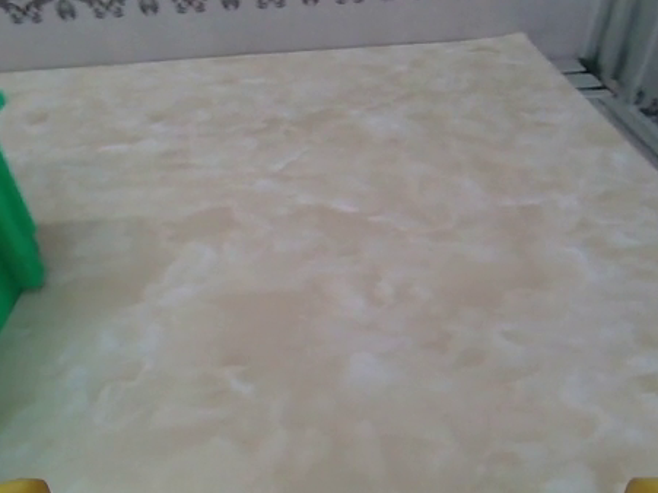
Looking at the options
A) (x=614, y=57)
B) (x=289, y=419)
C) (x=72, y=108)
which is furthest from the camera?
(x=614, y=57)

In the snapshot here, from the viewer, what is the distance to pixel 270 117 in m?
0.385

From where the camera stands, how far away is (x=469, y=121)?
1.233 feet

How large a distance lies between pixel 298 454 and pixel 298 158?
196 millimetres

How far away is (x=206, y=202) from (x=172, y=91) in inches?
5.69

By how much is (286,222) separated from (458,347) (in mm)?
114

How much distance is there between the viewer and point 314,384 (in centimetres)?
21.7

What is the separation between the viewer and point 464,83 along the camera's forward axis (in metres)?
0.420

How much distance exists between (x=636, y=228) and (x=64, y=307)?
0.276 meters

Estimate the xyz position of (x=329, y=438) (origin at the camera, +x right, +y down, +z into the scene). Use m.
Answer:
(0.000, 0.068, 0.198)

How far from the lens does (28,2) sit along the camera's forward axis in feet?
1.401

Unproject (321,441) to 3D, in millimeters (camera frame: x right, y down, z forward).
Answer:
(-3, 68, 197)

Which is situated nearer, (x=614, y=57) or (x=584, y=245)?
(x=584, y=245)

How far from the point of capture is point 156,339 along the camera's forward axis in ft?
0.778

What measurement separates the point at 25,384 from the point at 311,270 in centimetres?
12.7

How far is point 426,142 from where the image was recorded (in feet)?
1.172

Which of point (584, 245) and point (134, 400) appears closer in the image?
point (134, 400)

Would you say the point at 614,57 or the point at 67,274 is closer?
the point at 67,274

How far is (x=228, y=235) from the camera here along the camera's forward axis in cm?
29.0

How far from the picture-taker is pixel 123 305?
0.828ft

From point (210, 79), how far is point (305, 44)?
87mm

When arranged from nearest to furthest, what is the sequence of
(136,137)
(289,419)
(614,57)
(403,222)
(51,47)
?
1. (289,419)
2. (403,222)
3. (136,137)
4. (51,47)
5. (614,57)

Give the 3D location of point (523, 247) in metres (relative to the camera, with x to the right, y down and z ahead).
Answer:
(0.094, 0.001, 0.277)
